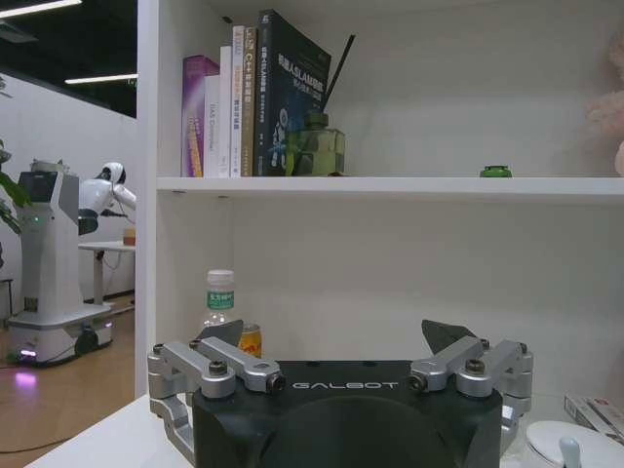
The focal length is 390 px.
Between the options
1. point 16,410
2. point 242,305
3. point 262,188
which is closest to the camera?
point 262,188

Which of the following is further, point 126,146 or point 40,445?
point 126,146

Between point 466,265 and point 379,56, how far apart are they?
41.9 centimetres

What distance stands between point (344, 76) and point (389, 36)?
0.106m

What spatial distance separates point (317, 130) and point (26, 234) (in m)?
2.696

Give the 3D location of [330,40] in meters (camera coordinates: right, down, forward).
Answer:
(0.034, -0.383, 0.742)

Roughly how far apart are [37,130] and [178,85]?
400.8 centimetres

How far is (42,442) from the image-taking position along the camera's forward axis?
1713 millimetres

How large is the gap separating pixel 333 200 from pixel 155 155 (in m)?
0.327

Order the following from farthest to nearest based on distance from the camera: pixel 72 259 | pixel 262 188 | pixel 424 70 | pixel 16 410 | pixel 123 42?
pixel 123 42
pixel 72 259
pixel 16 410
pixel 424 70
pixel 262 188

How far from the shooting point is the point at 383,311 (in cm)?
73.5

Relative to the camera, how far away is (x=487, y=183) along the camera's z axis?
45.1 cm

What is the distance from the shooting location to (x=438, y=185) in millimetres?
466

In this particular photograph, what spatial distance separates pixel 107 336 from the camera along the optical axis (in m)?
2.941

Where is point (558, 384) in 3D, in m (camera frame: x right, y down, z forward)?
(0.418, 0.250, 0.647)

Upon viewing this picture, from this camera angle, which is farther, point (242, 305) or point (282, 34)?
point (242, 305)

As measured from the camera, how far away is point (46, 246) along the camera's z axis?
99.06 inches

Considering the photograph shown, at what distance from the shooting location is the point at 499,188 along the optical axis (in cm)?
44.9

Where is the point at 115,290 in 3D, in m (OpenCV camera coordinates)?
(-2.327, 0.619, 4.517)

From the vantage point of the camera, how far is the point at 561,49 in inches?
24.67

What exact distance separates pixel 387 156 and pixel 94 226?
9.257ft

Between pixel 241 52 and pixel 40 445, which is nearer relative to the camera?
pixel 241 52

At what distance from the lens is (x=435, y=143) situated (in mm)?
693
